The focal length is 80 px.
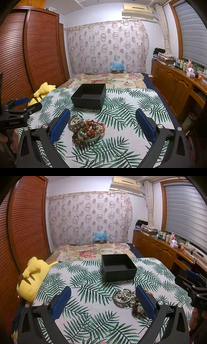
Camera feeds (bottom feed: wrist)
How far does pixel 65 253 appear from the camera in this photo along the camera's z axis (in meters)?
1.164

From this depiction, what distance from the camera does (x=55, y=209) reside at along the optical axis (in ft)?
4.768

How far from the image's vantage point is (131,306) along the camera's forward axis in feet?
0.711

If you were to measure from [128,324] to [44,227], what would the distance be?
1.458 metres

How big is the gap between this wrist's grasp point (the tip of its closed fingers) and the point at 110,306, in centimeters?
13.5

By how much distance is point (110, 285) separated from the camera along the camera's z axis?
29.7 cm

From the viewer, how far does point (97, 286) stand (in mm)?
291

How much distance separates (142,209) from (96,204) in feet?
4.396

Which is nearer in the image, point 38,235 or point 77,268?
point 77,268

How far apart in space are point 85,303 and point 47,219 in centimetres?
240.3

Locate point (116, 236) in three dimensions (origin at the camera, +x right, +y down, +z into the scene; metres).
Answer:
(0.357, -0.775, 2.117)

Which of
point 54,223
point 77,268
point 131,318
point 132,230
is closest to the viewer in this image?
point 131,318

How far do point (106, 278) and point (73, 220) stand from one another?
2.024 meters

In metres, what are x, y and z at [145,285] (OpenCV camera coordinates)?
(0.175, 0.087, 0.291)

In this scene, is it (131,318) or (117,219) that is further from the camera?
(117,219)

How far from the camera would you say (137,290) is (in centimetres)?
10.3

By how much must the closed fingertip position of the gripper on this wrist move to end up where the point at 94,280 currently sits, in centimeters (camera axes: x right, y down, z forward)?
(-3.6, 3.3, 18.5)

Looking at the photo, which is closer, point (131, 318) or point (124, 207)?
point (131, 318)

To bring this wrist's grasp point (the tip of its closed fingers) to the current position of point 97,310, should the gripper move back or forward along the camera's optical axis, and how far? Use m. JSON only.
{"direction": "forward", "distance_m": 0.078}

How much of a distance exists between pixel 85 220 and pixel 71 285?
6.448 feet

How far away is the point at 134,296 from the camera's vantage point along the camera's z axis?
0.231 meters

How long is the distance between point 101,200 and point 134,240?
1474mm

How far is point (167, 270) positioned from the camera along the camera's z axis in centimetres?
36.1

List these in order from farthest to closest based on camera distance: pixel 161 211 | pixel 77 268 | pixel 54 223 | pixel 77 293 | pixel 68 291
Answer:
pixel 54 223 → pixel 161 211 → pixel 77 268 → pixel 77 293 → pixel 68 291

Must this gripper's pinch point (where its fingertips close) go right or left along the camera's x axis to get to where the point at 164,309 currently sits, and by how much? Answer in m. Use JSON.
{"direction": "right", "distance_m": 0.059}

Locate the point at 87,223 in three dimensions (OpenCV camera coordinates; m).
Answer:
(-0.425, -1.057, 1.852)

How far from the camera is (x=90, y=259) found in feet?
3.370
